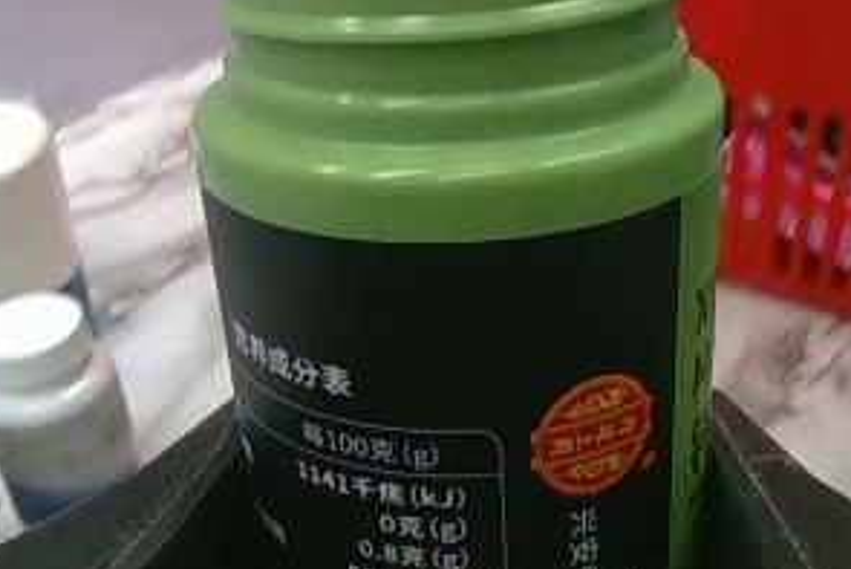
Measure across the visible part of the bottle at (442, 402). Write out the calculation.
Physical span ~ 4.5 cm
Opposite edges: (237, 402), (708, 402)
Span in the image = 708 - 237 = 471 px
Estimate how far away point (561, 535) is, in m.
0.103
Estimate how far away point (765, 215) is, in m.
0.522
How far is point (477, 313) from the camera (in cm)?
9.2
